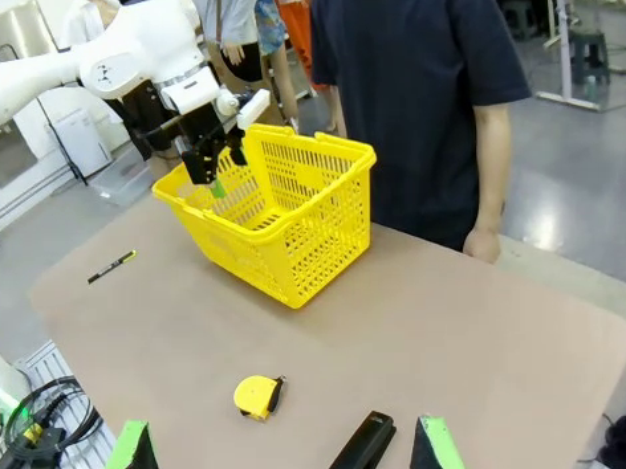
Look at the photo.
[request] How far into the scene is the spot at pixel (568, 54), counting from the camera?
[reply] 277.9 centimetres.
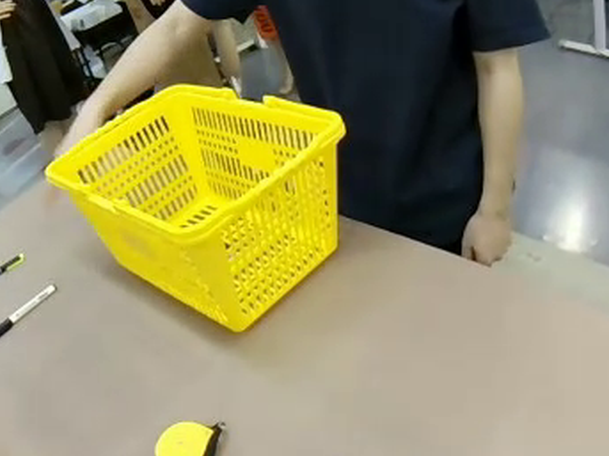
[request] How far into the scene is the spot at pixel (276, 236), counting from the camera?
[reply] 73.2 centimetres.
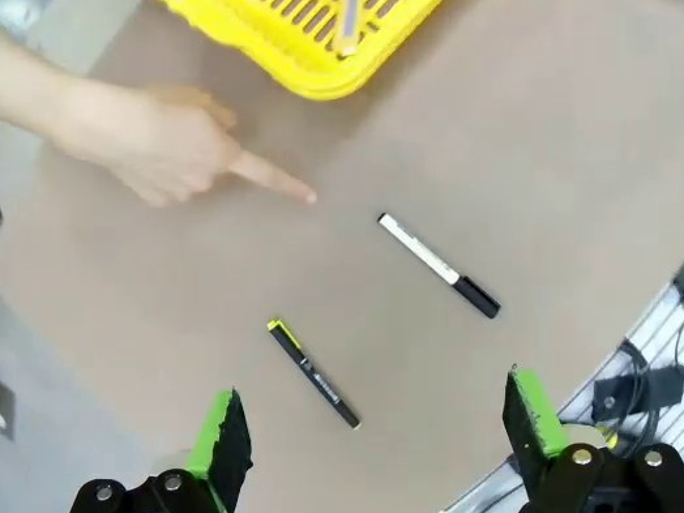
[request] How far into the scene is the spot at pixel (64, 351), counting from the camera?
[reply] 47.8 centimetres.
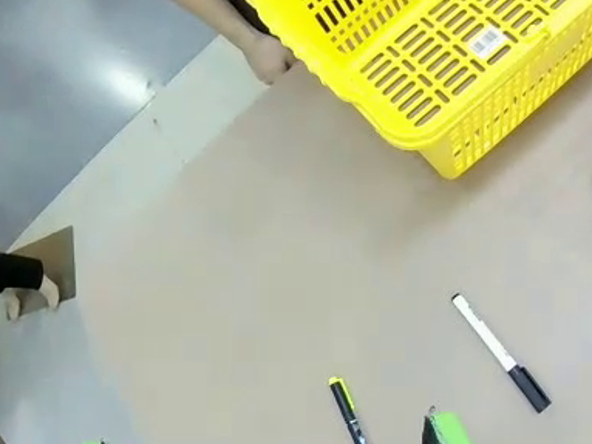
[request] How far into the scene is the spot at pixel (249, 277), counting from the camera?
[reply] 60.8 centimetres.
